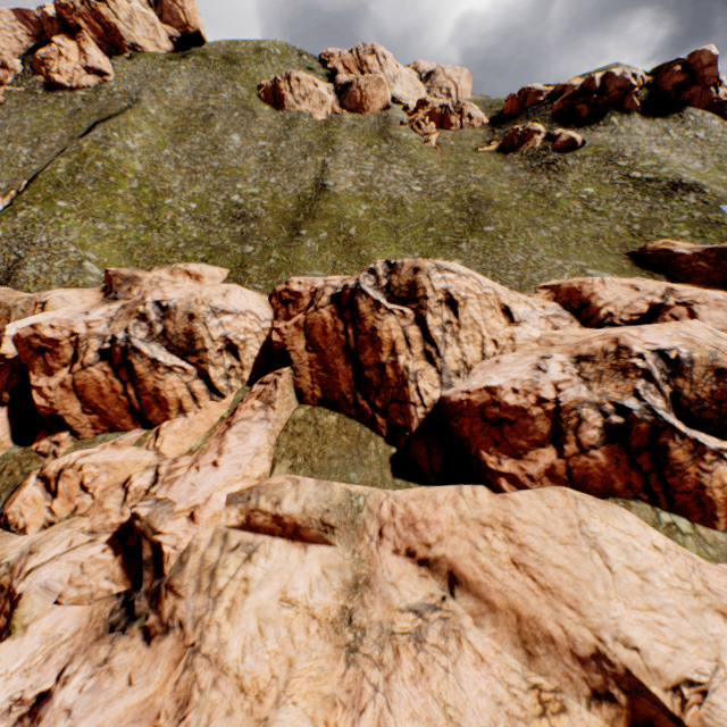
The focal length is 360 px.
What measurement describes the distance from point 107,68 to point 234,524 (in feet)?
305

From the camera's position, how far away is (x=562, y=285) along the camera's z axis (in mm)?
28547

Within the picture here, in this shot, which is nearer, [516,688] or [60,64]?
[516,688]

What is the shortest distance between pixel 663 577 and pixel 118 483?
27.0 meters

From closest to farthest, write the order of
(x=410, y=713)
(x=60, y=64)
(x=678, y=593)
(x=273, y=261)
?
(x=410, y=713), (x=678, y=593), (x=273, y=261), (x=60, y=64)

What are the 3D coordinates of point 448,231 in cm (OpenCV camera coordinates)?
(946, -1479, 4062)

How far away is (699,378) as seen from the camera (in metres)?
17.6

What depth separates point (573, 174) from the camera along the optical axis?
45.7 metres

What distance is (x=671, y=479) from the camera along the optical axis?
54.3ft

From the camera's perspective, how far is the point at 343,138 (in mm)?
59125

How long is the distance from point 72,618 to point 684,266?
4698 centimetres

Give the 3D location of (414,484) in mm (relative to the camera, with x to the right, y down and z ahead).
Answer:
(2799, 6698, 20125)

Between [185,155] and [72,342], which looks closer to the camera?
[72,342]

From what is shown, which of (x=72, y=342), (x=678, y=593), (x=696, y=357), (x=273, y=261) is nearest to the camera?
(x=678, y=593)

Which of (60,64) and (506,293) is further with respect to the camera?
(60,64)

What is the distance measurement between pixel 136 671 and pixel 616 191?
184 ft

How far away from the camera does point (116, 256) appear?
40.7 meters

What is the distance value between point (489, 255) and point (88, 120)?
70975 millimetres

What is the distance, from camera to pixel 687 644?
39.0 ft

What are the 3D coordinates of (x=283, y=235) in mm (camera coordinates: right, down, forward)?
(-9398, -14996, 42656)

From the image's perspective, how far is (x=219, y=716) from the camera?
36.8 feet

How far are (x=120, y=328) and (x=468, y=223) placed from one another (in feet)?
117

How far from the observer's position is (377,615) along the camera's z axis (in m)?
14.1
